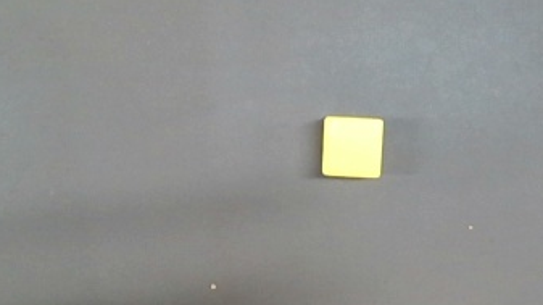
Q1. Give your best guess for how wide the yellow block is. Give it in centimeters. Tell me briefly.
A1. I'd estimate 5.1 centimeters.

Q2. please estimate depth for the yellow block
Give it in centimeters. Tell me briefly.
A2. About 52.3 centimeters from the camera.

